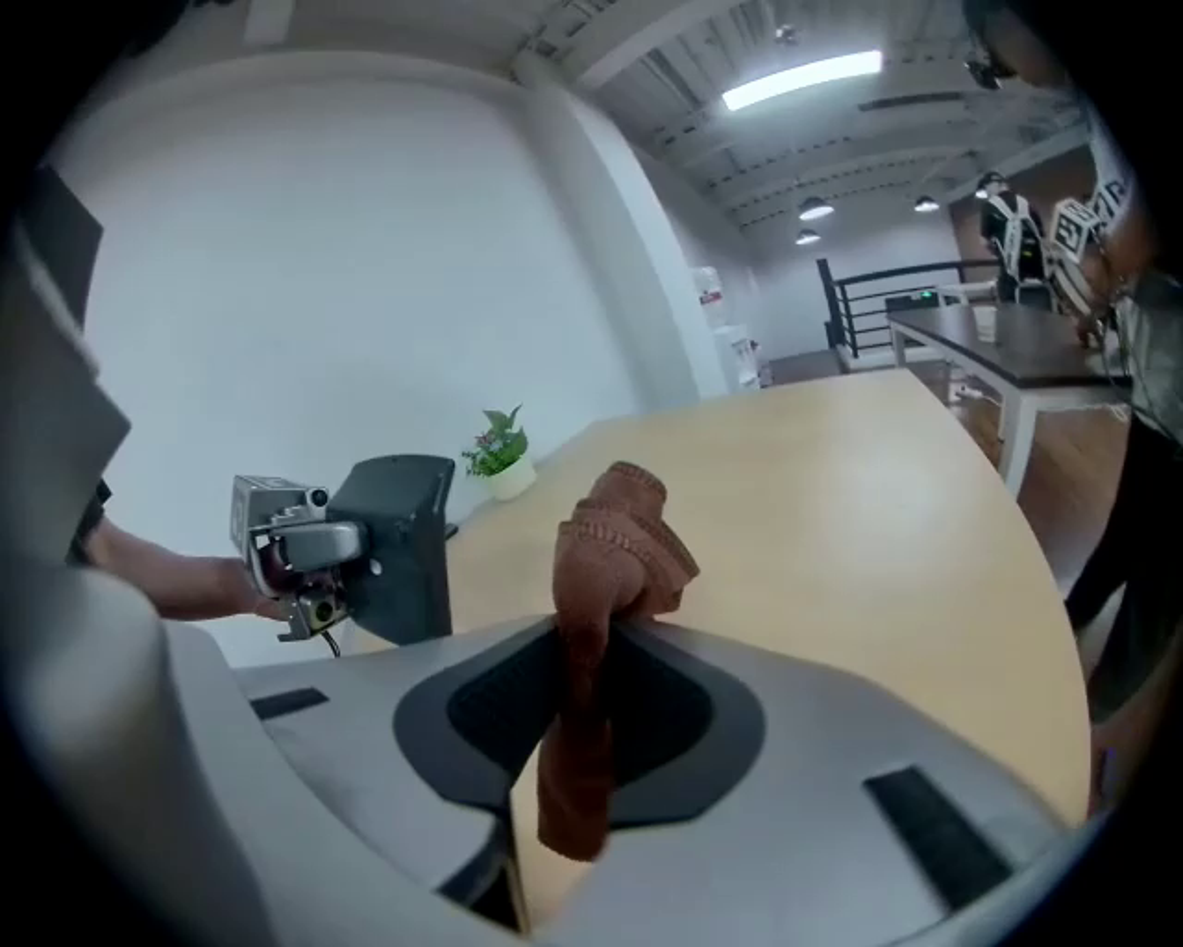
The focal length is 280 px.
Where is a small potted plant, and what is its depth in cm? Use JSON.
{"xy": [500, 459], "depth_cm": 67.2}
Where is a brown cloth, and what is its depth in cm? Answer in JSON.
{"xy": [621, 563], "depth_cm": 9.8}
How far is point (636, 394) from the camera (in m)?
1.36
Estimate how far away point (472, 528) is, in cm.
63.9
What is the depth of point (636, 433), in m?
0.75
